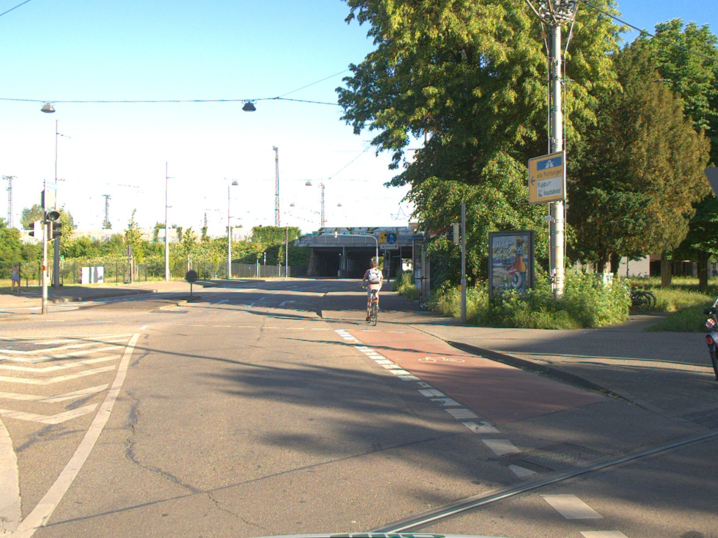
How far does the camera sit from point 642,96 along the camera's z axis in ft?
85.0

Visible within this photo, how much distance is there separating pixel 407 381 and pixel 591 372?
2676mm

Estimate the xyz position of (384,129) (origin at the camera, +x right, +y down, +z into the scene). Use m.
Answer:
(0.87, -4.49, 24.50)

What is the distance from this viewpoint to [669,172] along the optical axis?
2551 cm

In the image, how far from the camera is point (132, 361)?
37.6 feet

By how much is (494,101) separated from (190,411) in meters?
18.3

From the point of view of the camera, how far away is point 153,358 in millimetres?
11988

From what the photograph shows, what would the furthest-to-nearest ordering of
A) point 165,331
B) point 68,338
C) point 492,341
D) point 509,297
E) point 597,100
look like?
point 597,100
point 509,297
point 165,331
point 492,341
point 68,338

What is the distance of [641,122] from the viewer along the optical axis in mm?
26492

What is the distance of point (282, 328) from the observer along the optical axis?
19.6 m

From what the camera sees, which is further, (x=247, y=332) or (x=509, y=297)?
(x=509, y=297)

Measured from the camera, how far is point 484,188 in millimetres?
25535

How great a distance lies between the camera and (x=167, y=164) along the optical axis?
64.7 metres

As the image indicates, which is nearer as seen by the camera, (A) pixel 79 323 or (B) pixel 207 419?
(B) pixel 207 419

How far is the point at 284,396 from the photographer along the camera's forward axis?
8.61 metres

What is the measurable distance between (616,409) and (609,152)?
20813mm

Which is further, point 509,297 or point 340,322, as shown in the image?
point 340,322

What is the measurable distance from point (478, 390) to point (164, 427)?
13.7 feet

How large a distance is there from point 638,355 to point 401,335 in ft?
22.9

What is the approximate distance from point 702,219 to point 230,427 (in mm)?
34904

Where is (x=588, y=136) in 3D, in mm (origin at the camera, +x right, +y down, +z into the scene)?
(8416, -4610, 26622)

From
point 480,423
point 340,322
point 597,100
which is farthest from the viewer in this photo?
point 597,100

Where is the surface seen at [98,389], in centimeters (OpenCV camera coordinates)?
(-324, 143, 898)
